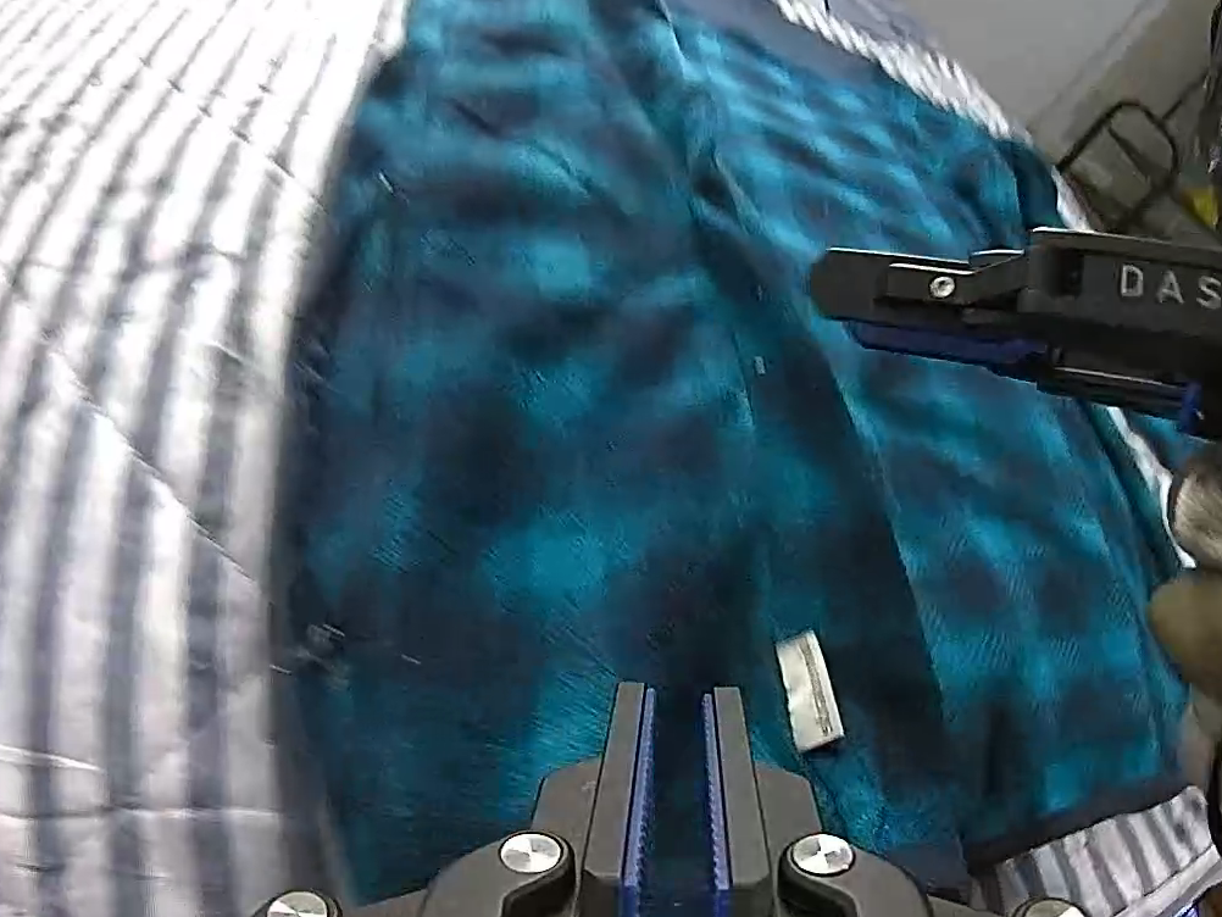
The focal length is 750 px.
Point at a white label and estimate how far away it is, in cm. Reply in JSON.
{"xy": [806, 692], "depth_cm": 19.2}
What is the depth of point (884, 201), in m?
0.377
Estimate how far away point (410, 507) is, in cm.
17.0
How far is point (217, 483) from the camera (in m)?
0.160
